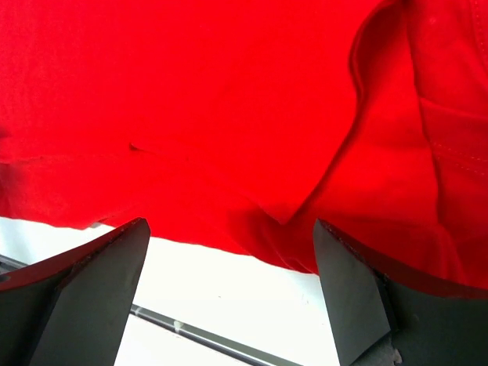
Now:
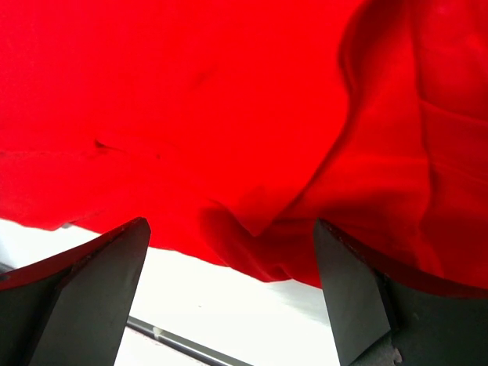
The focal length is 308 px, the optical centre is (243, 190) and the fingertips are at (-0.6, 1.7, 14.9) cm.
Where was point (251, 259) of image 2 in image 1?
[274, 249]
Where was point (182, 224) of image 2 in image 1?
[207, 219]
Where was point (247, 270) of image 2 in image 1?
[271, 259]
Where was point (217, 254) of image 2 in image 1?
[241, 246]
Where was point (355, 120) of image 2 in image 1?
[363, 118]
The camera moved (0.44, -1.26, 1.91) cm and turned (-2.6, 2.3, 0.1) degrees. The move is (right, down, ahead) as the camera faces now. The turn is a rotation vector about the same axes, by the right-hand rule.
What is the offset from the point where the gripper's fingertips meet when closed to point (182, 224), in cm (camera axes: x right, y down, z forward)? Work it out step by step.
In image 1: (207, 219)
Lens distortion: small
Corrected for the turn = (207, 219) rotated by (2.6, -2.3, -0.1) degrees = (195, 205)
Shift in y = 205 - 224 = -19 px
Pixels from centre = 205 - 190 = 15 px
Depth = (focal length * move down - pixels from centre * move ahead) / shift = (308 * (-1.26) - 15 * 1.91) / (-19) = (-388.08 - 28.65) / (-19) = -416.73 / (-19) = 21.9 cm
Right of the camera = (x - centre x) * depth / focal length = (182 - 243) * 21.9 / 308 = -4.3 cm
Down from the camera = (y - centre y) * depth / focal length = (224 - 190) * 21.9 / 308 = 2.4 cm
From the fingertips = (right, down, depth) - fingertips = (-4.3, 2.4, 21.9) - (-0.6, 1.7, 14.9) = (-3.7, 0.7, 7.0) cm
Would the fingertips close on that exact spot? no
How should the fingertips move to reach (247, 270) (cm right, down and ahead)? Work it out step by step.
In image 1: (271, 259)
Lens distortion: small
Corrected for the turn = (271, 259) rotated by (2.6, -2.3, -0.1) degrees = (258, 244)
Shift in y = 244 - 270 = -26 px
Pixels from centre = 244 - 190 = 54 px
Depth = (focal length * move down - pixels from centre * move ahead) / shift = (308 * (-1.26) - 54 * 1.91) / (-26) = (-388.08 - 103.14) / (-26) = -491.22 / (-26) = 18.9 cm
Right of the camera = (x - centre x) * depth / focal length = (247 - 243) * 18.9 / 308 = 0.2 cm
Down from the camera = (y - centre y) * depth / focal length = (270 - 190) * 18.9 / 308 = 4.9 cm
From the fingertips = (right, down, depth) - fingertips = (0.2, 4.9, 18.9) - (-0.6, 1.7, 14.9) = (0.8, 3.2, 4.0) cm
Would the fingertips close on that exact spot? no
